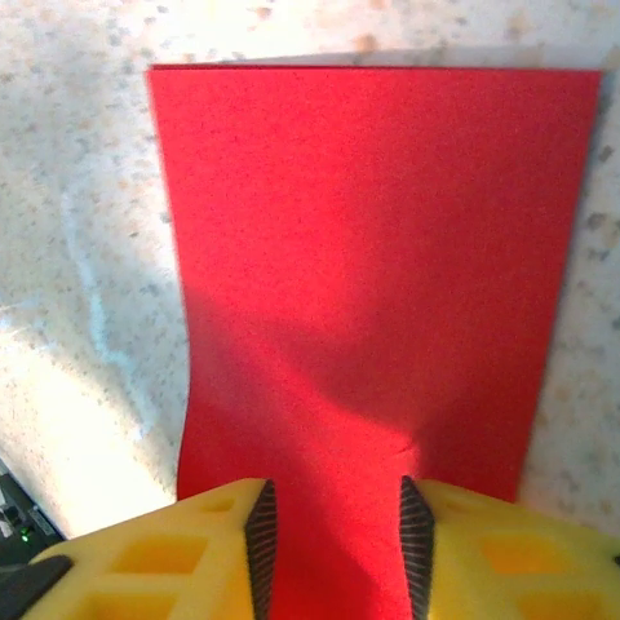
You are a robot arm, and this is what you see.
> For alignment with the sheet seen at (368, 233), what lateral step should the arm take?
0.5 cm right
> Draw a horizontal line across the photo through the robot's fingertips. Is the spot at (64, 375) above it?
yes
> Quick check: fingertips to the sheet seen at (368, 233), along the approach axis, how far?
approximately 1.5 cm
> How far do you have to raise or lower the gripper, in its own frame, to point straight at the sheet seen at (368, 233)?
4.7 cm up
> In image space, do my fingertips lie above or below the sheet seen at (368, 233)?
below
